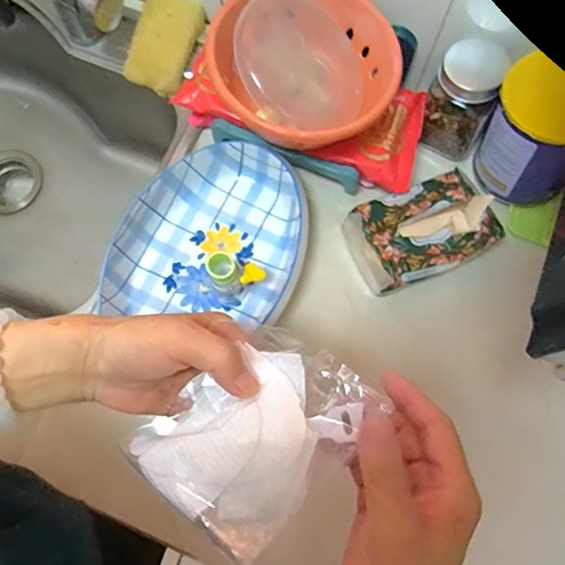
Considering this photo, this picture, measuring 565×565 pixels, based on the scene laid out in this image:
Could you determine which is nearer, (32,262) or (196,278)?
(196,278)

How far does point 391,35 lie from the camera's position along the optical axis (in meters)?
0.47

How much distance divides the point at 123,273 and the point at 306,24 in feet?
1.05

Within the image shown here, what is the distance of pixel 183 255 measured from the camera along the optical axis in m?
0.51

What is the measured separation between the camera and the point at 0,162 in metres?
0.78

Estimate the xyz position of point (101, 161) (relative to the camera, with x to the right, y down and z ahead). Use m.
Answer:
(-0.302, -0.202, 0.792)

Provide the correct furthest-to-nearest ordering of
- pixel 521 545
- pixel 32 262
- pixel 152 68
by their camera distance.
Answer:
pixel 32 262 → pixel 152 68 → pixel 521 545

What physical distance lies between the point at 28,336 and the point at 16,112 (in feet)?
2.32

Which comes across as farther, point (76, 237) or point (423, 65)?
point (76, 237)

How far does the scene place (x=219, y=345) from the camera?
26.3cm

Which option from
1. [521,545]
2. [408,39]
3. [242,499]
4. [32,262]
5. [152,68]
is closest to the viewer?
[242,499]

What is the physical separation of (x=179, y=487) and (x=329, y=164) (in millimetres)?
348

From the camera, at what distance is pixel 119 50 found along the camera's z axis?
591 mm

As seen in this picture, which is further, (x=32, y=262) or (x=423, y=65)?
(x=32, y=262)

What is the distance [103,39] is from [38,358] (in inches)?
18.78

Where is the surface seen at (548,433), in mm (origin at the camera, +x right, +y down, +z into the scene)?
(262, 149, 468)

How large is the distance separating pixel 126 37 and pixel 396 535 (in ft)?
2.00

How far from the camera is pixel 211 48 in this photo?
42.7 centimetres

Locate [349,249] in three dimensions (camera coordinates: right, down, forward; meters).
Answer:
(0.072, -0.036, 0.512)

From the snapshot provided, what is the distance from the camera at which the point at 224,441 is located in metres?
0.26

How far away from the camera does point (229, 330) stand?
0.950 ft

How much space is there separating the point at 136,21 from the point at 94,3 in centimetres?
7.5

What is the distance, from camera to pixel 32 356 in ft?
0.89
